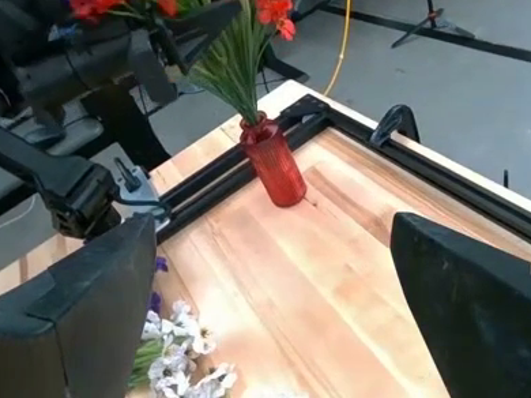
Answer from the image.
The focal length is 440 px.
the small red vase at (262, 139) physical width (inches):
1.9
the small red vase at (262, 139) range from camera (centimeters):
53.2
